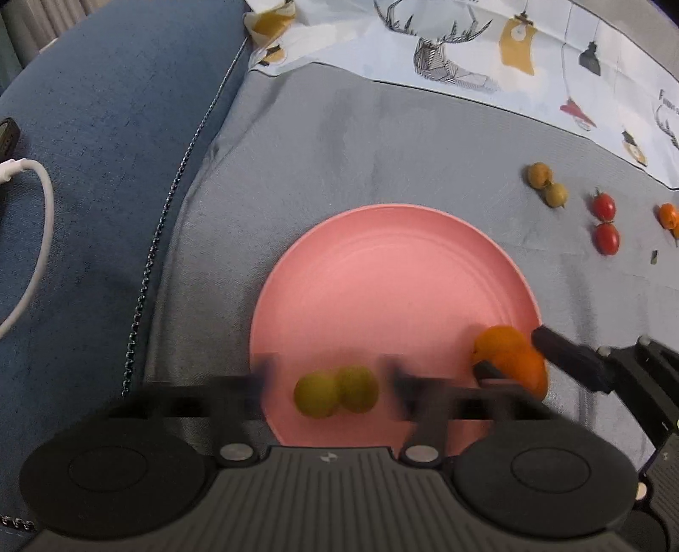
Point (125,518) and the blue cushion at (106,149): which of them is farther from the lens?
the blue cushion at (106,149)

Does the pink plate at (382,271) or the grey bed cover at (340,149) sit farther from the camera?
the grey bed cover

Distance of point (382,256) from the lens?
approximately 22.2cm

point (400,23) further than 20cm from cam
True or false?
true

